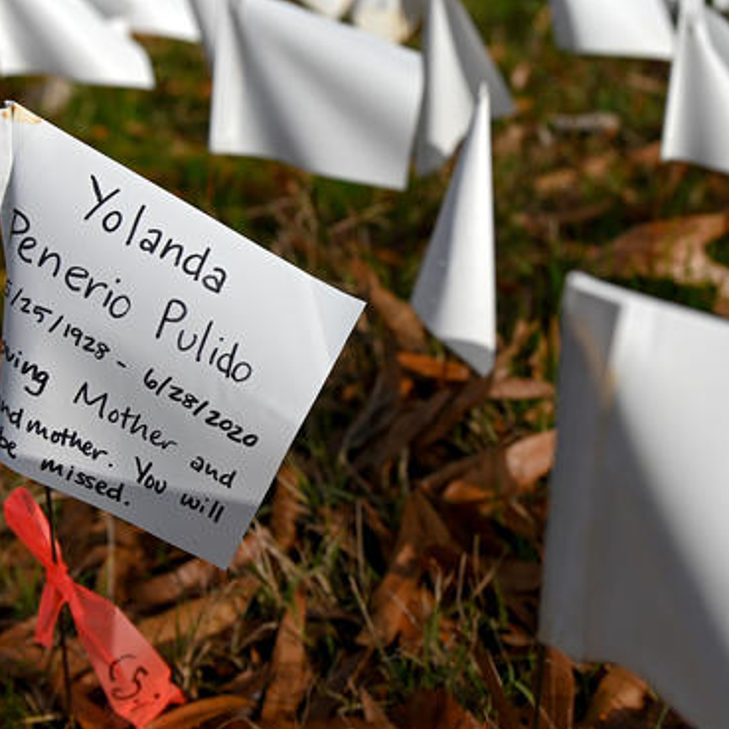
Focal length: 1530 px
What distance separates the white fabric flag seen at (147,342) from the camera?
46.0 centimetres.
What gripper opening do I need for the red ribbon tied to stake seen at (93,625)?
2.8 centimetres.
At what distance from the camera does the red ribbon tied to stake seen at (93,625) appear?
52.7 centimetres.
